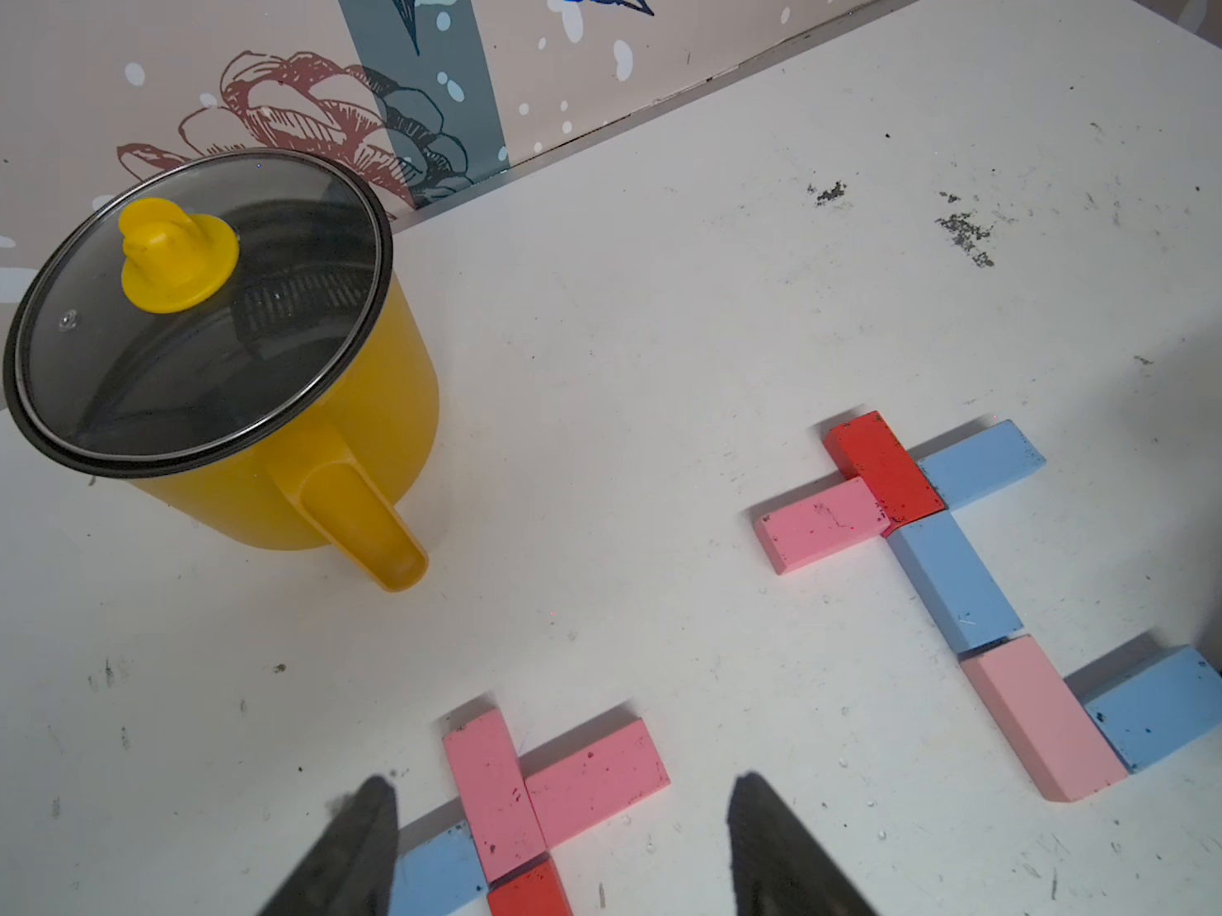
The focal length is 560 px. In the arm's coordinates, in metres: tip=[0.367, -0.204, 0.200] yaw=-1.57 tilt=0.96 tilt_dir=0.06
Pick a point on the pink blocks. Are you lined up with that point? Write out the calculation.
Pink blocks: pixel (497, 797)
Going straight down, the gripper lands at: (590, 797)
Error right in the image: about -0.042 m
Error up in the image: about 0.000 m
Image right, in the arm's axes = (cos(yaw), sin(yaw)) = (cos(-1.57), sin(-1.57)) = (0.001, -1.000)
Image up, in the arm's axes = (-sin(yaw), cos(yaw)) = (1.000, 0.001)
Move = error right * image right + error up * image up = -0.042 * (0.001, -1.000) + 0.000 * (1.000, 0.001) = (0.000, 0.042) m
Goal = tip + move = (0.367, -0.204) + (0.000, 0.042) = (0.367, -0.162) m
Distance to move = sqrt(0.000^2 + 0.042^2) = 0.042 m
Lined up (within 0.02 m)? 0.042 >= 0.02, so no
